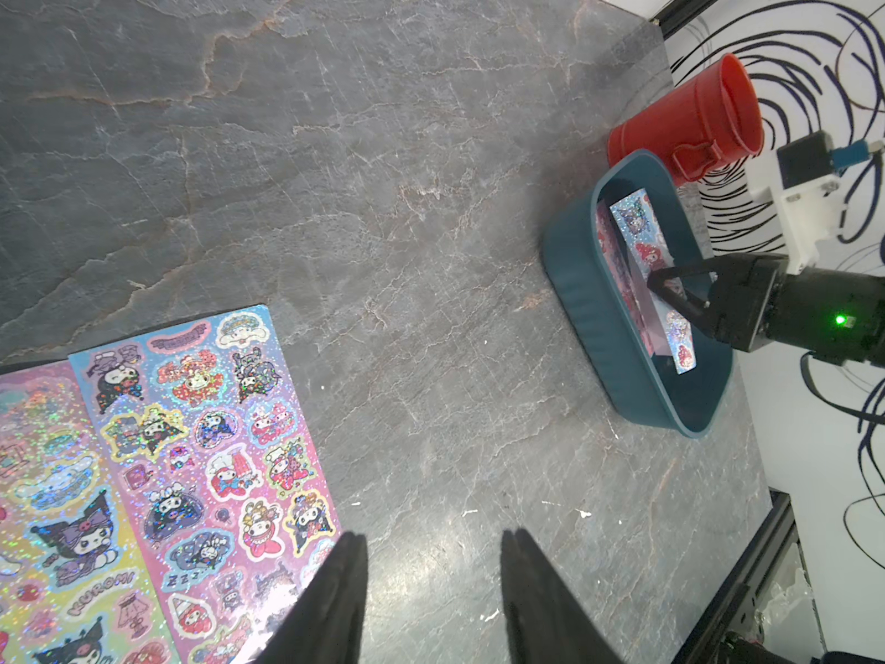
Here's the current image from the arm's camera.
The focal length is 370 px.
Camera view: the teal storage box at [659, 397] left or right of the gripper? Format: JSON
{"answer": "right"}
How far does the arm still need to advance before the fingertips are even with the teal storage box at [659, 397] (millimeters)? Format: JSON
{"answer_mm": 205}
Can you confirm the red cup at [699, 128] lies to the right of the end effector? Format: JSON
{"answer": true}
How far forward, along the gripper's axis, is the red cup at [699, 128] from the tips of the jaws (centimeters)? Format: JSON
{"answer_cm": 34.6}
